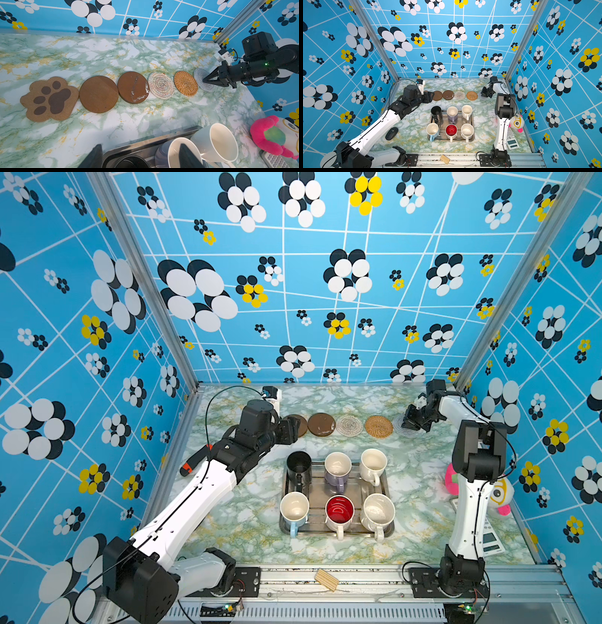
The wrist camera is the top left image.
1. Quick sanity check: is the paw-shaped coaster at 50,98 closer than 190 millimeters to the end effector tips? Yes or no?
No
